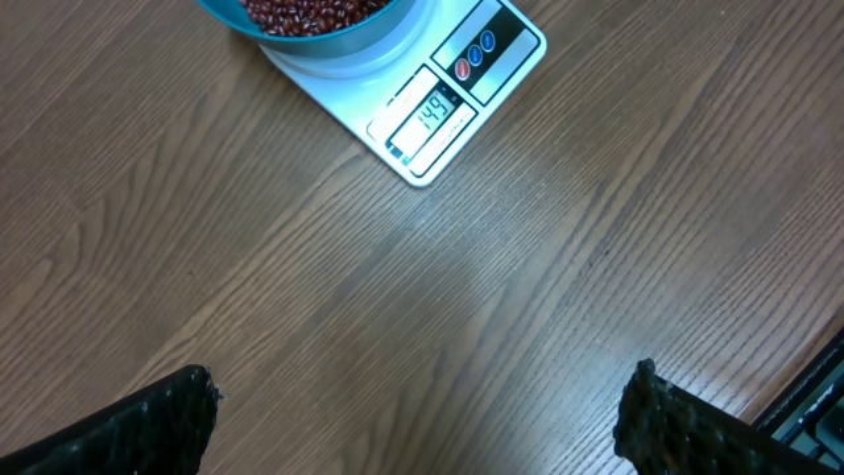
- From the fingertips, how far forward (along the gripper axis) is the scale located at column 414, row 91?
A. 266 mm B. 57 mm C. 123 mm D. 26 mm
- A. 266 mm
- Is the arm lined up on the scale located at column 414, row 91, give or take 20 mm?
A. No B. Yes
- A. No
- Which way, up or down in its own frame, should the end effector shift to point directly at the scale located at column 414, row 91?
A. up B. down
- A. up
